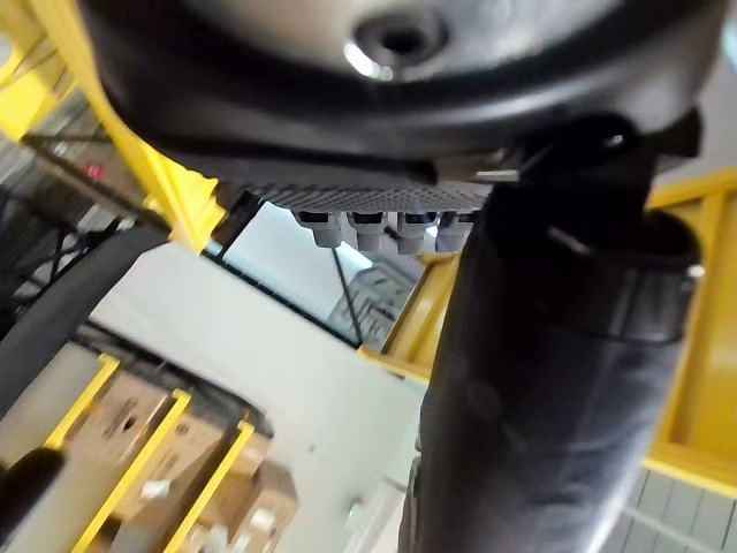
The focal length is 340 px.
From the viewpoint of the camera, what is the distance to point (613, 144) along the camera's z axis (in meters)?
0.05

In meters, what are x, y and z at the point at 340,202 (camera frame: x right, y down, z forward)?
(-0.010, -0.022, 0.076)

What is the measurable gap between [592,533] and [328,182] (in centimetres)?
7.5

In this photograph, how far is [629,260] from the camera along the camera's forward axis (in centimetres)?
4.2

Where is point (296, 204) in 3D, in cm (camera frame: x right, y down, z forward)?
(-2.1, -2.2, 8.1)

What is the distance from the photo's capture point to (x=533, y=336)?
48mm

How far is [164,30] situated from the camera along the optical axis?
0.04 m

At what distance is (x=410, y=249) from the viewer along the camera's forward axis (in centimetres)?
12.2

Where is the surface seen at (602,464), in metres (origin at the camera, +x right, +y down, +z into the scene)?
(0.033, 0.025, 0.052)

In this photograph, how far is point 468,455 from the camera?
2.38 inches

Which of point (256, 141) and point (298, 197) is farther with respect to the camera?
point (298, 197)

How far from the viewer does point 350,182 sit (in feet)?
0.20

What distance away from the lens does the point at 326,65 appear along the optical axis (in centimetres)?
4.2

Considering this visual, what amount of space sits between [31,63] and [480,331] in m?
1.32

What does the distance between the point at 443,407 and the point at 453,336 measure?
0.01m

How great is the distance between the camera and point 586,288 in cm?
4.4

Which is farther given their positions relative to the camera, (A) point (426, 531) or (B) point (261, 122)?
(A) point (426, 531)

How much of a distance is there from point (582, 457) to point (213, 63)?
2.90 inches

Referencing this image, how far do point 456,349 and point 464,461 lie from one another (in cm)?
2.0

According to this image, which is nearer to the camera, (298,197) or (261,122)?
(261,122)
